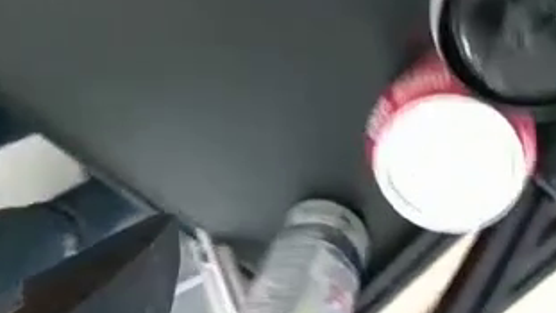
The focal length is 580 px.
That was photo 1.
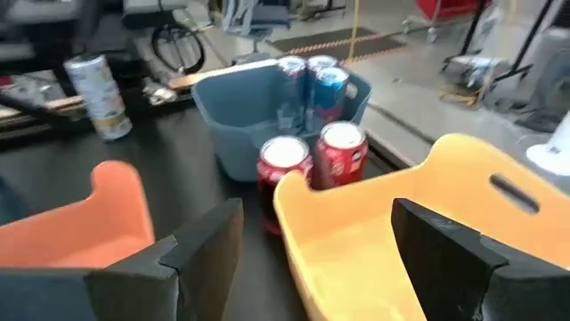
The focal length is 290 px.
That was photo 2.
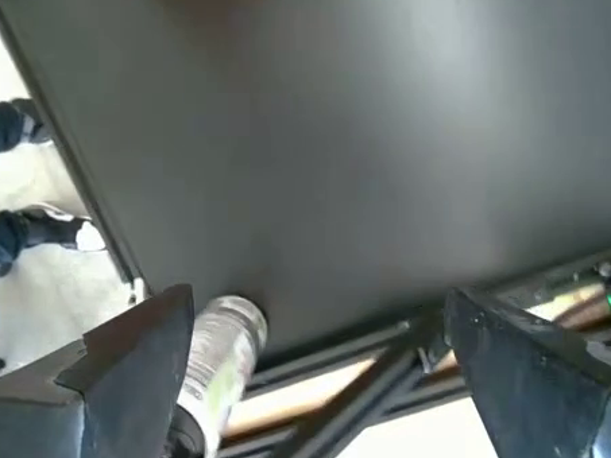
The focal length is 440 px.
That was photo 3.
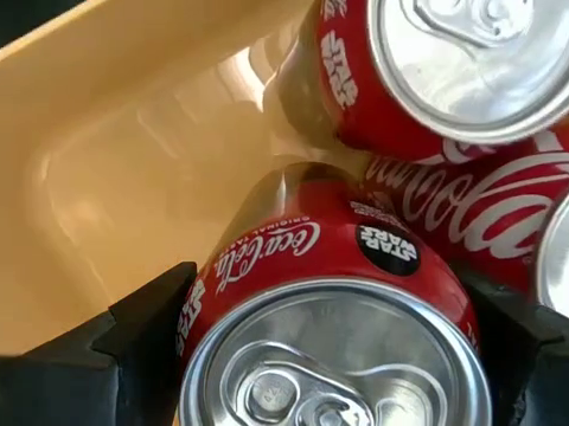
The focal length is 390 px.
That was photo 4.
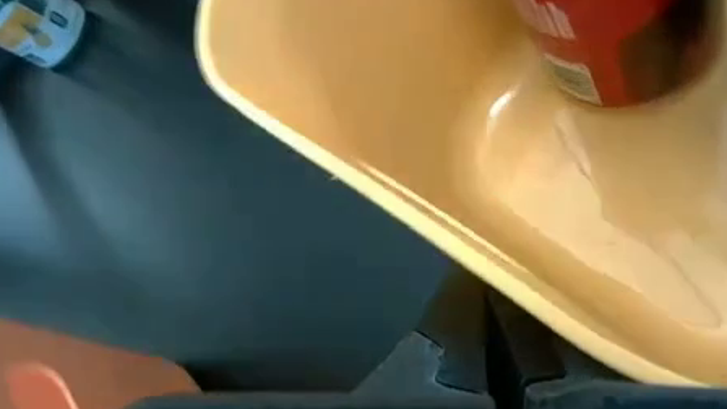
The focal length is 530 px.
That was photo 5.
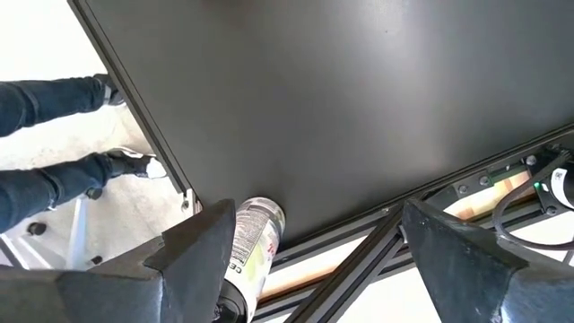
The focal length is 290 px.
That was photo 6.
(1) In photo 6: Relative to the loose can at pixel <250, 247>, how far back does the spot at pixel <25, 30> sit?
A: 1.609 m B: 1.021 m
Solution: B
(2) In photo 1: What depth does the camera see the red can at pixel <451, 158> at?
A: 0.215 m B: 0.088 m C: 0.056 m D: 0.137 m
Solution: A
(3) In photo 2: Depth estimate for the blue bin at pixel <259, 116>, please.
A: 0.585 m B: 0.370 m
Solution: A
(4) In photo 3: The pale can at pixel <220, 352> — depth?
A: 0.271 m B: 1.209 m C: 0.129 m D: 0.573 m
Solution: A
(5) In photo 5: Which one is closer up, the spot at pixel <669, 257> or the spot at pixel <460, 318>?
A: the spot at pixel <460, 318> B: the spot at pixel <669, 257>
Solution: A
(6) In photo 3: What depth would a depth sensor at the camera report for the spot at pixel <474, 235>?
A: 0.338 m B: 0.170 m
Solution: A
